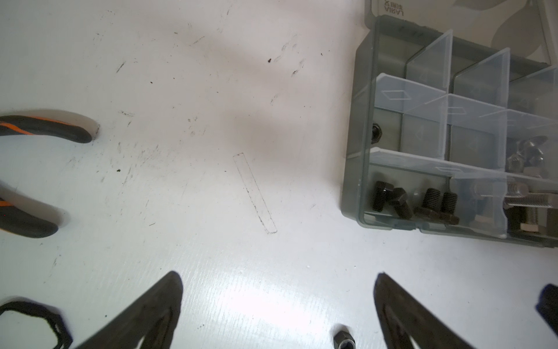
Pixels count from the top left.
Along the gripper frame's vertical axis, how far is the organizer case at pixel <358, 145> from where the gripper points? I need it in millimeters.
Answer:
up: 23 millimeters
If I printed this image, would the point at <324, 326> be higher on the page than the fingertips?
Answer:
no
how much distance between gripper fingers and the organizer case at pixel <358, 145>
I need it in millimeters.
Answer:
approx. 153 millimeters
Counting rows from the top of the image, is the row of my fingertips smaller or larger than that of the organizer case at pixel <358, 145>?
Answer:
larger
